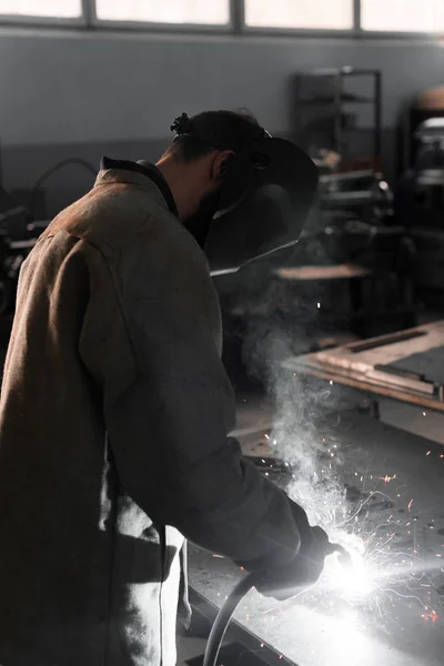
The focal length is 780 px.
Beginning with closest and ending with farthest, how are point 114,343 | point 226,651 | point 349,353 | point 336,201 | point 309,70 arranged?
point 114,343 → point 226,651 → point 349,353 → point 336,201 → point 309,70

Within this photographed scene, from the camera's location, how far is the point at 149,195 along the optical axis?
1.08 meters

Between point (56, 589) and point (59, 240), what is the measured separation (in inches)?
19.5

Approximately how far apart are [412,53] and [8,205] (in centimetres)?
460

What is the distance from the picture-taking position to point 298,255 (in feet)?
17.1

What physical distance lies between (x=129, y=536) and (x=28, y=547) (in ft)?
0.48

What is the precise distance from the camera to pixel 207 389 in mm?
1001

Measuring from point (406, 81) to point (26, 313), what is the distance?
296 inches

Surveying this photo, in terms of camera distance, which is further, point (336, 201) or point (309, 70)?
point (309, 70)

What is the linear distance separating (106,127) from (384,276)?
7.98 ft

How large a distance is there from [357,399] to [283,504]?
1639 mm

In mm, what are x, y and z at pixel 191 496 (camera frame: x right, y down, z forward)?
(-39, 210, 1001)

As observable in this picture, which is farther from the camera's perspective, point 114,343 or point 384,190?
point 384,190

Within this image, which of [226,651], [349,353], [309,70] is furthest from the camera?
[309,70]

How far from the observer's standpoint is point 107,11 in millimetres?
6062

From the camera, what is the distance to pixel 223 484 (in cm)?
101

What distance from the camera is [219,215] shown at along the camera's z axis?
1213mm

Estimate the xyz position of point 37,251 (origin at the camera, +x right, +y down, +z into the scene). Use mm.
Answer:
(-270, -119, 1144)

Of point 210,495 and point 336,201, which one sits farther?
point 336,201

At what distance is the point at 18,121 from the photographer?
5.62 meters

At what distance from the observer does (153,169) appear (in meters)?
1.13

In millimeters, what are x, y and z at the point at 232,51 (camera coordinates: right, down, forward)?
(90, -2393, 6648)

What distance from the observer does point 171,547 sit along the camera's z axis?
121 centimetres
